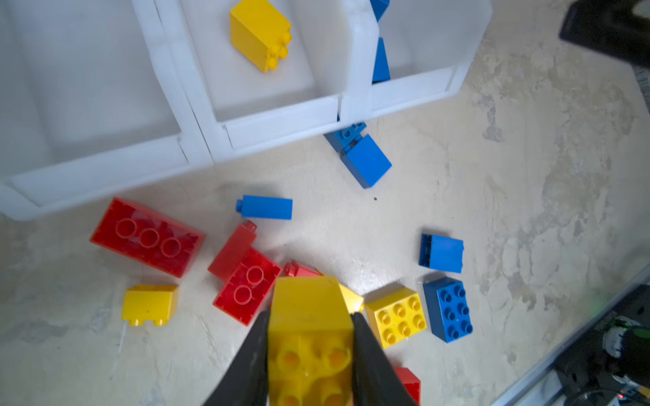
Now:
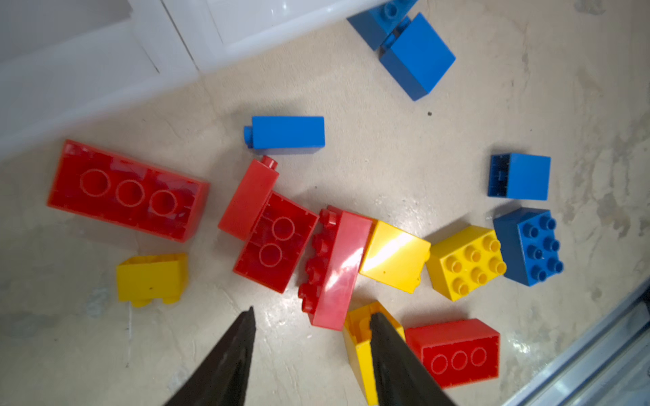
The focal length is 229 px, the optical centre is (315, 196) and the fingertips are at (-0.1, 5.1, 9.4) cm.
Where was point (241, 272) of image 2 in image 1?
[219, 305]
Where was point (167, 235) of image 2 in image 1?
[168, 271]
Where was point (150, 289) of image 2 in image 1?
[147, 312]
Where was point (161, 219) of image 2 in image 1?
[166, 259]
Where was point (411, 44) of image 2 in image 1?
[360, 152]
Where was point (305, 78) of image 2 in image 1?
[286, 166]
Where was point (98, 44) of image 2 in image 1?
[155, 146]
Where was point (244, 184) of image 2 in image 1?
[231, 240]
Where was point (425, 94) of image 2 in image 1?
[370, 187]
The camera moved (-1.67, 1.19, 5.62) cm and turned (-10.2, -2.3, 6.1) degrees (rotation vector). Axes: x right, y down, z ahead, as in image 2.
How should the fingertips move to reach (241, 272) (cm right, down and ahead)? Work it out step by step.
Same point in image 1: (219, 305)
Lens distortion: small
With the camera's turn undone = (219, 305) rotated by (10.2, 2.3, -6.1) degrees = (245, 265)
Shift in y = 265 - 272 = -7 px, too small to triangulate
Depth by eye ≈ 12.8 cm
Right of the camera ≈ -4.1 cm
Down from the camera ≈ 3.9 cm
From the fingertips = (right, down, depth) - fingertips = (-4.1, 3.9, 12.8) - (-0.1, 5.1, 9.4) = (-4.0, -1.2, 3.4) cm
Would the fingertips close on that exact spot? no
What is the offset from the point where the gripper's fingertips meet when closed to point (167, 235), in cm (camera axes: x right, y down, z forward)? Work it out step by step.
Same point in image 1: (168, 271)
Lens distortion: small
With the camera's turn undone = (168, 271) rotated by (10.2, 2.3, -6.1) degrees = (193, 240)
Shift in x = 193 - 167 = 26 px
Pixels from centre = 193 - 315 = -122 px
Depth = (focal length × move right - pixels from centre × move ahead) / shift = (229 × (-1.67) - (-122) × 5.62) / 26 = (-382.43 - (-685.64)) / 26 = 303.21 / 26 = 11.7 cm
Right of the camera = (x - centre x) × depth / focal length = (167 - 315) × 11.7 / 229 = -7.6 cm
Down from the camera = (y - centre y) × depth / focal length = (235 - 196) × 11.7 / 229 = 2.0 cm
From the fingertips = (right, down, depth) - fingertips = (-7.6, 2.0, 11.7) - (-0.1, 5.1, 9.4) = (-7.5, -3.1, 2.3) cm
Would the fingertips close on that exact spot? no
